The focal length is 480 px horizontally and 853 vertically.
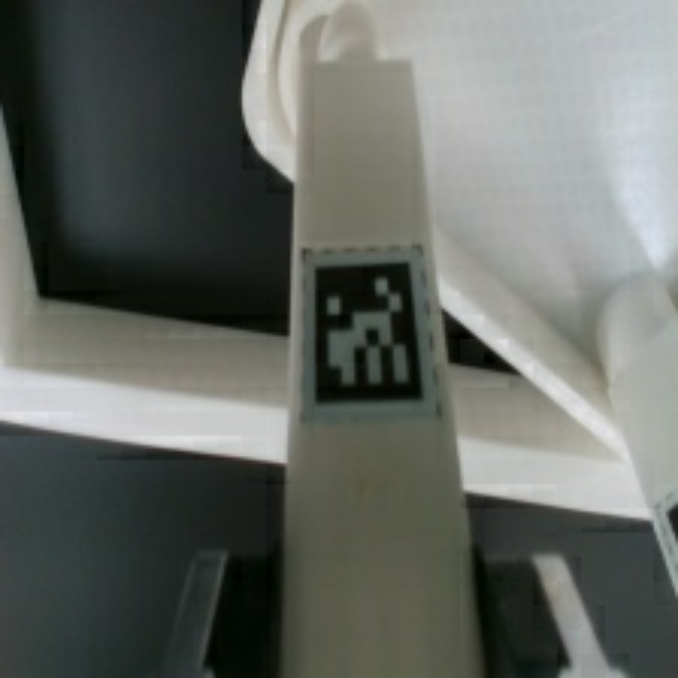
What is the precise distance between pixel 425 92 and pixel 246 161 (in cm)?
7.8

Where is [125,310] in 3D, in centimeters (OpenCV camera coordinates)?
(-10.7, -0.6, 23.6)

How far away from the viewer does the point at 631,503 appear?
0.777 feet

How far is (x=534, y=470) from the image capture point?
0.759ft

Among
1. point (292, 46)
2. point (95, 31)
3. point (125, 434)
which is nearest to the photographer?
point (292, 46)

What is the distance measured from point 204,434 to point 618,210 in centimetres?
19.5

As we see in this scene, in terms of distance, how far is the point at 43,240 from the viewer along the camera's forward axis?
22.2 cm

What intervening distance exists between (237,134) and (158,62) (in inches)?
1.34

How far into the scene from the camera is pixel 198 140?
205 millimetres

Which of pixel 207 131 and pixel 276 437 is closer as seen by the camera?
pixel 207 131

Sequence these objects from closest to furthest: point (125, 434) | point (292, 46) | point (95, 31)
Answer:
point (292, 46)
point (95, 31)
point (125, 434)

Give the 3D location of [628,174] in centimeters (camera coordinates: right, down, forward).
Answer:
(12.2, -3.8, 20.6)

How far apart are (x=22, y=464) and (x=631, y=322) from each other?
32.5cm

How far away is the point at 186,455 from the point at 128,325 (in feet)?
0.197

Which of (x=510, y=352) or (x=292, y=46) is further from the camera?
(x=510, y=352)

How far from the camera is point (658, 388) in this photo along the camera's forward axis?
0.199 meters

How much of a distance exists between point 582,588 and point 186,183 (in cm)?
27.6

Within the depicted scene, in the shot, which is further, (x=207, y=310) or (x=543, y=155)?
(x=207, y=310)

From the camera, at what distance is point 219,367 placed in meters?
0.226

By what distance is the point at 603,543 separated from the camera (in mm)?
293

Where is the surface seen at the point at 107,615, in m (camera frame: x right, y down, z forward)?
(-0.161, 0.108, 0.327)

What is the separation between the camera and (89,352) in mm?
219

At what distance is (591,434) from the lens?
232 mm
